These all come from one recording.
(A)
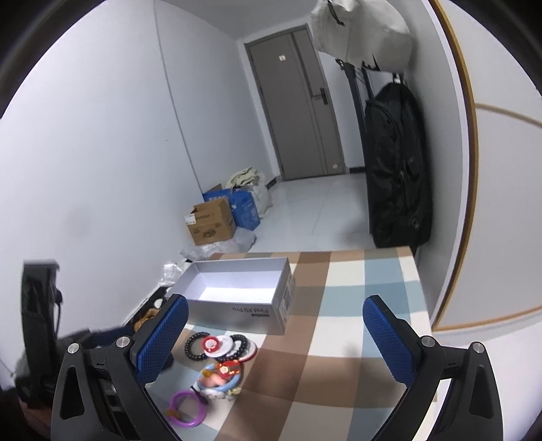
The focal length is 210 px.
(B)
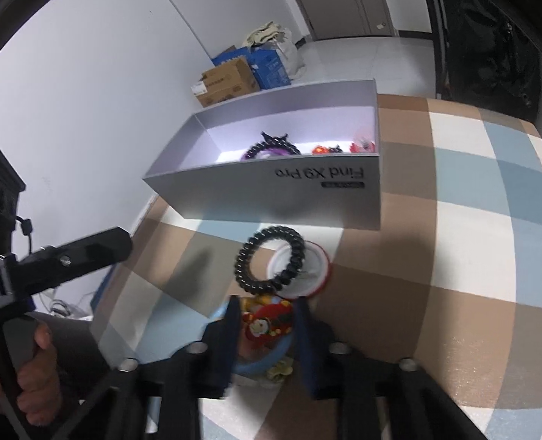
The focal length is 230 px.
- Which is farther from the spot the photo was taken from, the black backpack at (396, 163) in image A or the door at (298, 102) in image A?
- The door.
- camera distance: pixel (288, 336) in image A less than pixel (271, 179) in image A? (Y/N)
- Y.
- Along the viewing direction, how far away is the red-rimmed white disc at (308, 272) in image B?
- 140 mm.
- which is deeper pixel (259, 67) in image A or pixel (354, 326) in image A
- Pixel (259, 67) in image A.
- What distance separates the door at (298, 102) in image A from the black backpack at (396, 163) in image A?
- 2227 mm.
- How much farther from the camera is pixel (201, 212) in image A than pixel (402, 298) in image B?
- 1083 mm.
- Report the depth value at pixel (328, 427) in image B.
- 81 mm.
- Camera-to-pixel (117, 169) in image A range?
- 814 mm.
